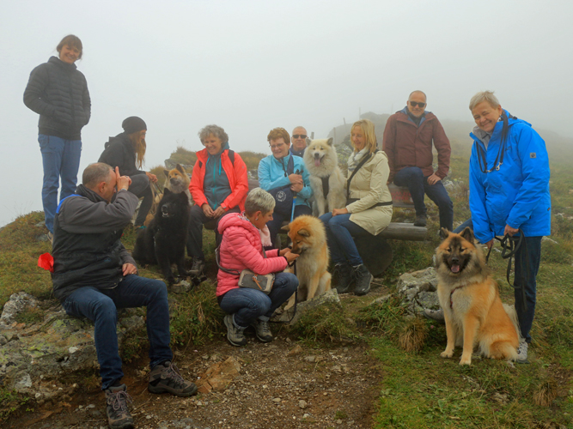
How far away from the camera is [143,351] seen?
3680 mm

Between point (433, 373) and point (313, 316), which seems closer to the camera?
point (433, 373)

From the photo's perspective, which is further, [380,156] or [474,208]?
[380,156]

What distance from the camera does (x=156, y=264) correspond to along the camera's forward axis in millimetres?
5430

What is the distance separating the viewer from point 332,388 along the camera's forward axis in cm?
327

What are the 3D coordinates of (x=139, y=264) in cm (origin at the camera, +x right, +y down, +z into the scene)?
(-229, 78, 537)

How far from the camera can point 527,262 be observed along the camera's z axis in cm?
348

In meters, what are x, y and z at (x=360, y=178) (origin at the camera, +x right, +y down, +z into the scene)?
(1.19, -0.58, 5.70)

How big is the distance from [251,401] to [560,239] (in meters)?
7.08

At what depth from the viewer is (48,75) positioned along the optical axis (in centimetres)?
507

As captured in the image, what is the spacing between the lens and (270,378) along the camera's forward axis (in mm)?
3434

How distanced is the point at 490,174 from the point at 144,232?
455 centimetres

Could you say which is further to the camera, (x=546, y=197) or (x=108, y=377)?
(x=546, y=197)

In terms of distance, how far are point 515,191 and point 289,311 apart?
115 inches

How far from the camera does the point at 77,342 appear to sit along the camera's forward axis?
3306 millimetres

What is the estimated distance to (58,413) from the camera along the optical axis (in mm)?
2838

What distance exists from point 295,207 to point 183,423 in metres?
4.08

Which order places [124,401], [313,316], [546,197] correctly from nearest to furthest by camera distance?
[124,401], [546,197], [313,316]

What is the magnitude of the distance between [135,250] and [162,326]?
2.45 metres

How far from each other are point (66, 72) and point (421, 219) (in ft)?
20.6

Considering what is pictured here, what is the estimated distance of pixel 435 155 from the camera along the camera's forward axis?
16.4 meters

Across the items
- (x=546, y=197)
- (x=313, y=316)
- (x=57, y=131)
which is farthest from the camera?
(x=57, y=131)

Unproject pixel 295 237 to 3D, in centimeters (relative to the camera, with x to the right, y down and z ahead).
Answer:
(12, 30, 460)
